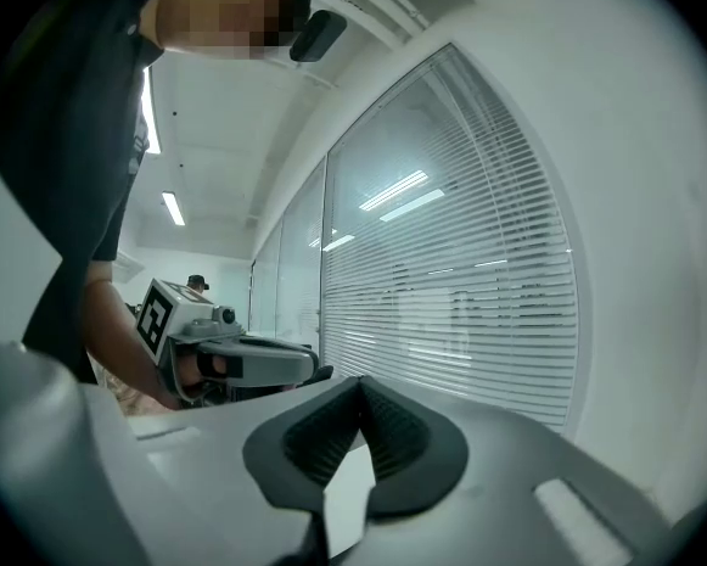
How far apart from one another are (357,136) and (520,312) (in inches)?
51.70

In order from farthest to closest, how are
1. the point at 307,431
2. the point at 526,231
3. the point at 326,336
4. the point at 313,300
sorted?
the point at 313,300, the point at 326,336, the point at 526,231, the point at 307,431

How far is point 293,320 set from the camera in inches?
58.26

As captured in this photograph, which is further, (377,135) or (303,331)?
(303,331)

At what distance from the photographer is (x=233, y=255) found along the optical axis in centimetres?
348.5

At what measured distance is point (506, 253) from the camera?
0.382 m

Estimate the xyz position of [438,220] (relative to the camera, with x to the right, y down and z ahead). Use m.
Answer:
(0.281, -0.207, 0.555)

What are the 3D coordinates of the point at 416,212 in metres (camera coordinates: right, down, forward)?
(0.232, -0.262, 0.631)

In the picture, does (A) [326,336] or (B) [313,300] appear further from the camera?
(B) [313,300]

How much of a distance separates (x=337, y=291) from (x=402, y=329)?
0.463m

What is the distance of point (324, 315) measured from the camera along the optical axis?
1084 millimetres

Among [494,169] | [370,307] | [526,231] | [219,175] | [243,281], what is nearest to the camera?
[526,231]

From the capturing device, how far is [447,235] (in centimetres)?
52.7

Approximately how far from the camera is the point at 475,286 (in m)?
0.445

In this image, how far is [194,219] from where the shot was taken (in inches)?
126.70

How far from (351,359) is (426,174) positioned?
2.838 ft

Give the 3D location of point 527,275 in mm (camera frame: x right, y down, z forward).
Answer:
(418, -18, 338)

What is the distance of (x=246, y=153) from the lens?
216.7 cm

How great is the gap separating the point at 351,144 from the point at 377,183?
555 millimetres

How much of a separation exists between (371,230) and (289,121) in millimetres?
2200

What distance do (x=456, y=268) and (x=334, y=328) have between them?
0.707 meters

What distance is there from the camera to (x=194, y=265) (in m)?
3.057

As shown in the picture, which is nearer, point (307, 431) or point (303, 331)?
point (307, 431)
